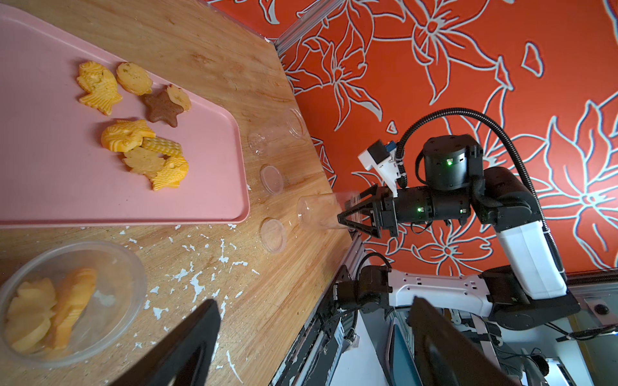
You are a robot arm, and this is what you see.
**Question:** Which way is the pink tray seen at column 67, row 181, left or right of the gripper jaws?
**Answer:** left

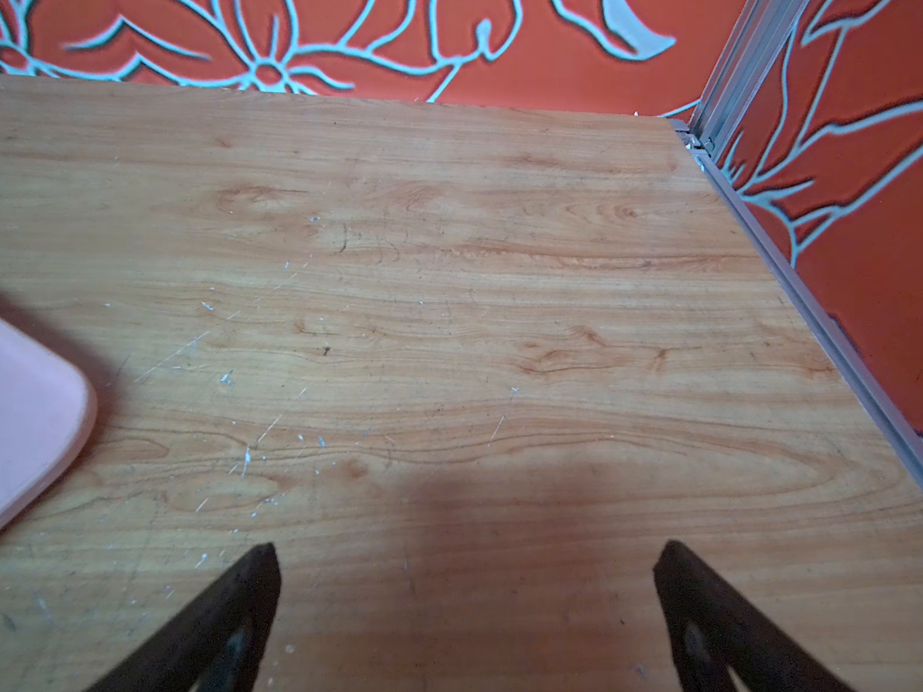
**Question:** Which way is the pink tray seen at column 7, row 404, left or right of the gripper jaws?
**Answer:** left

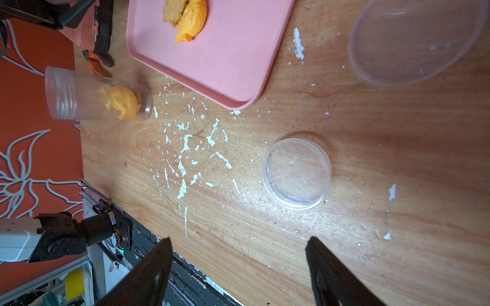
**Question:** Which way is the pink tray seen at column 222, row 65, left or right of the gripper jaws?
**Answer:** left

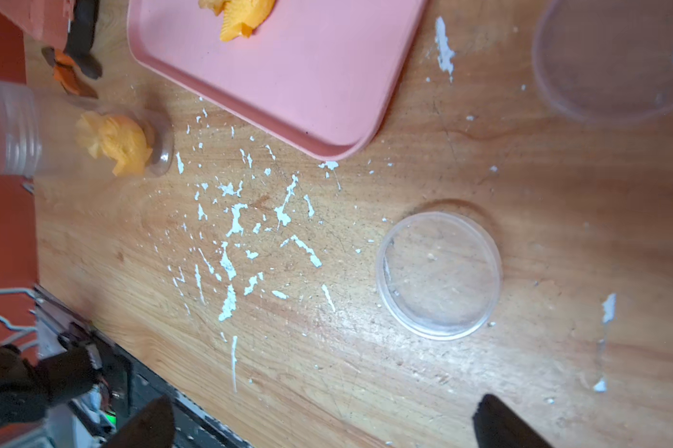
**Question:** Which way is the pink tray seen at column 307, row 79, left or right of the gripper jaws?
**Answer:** left

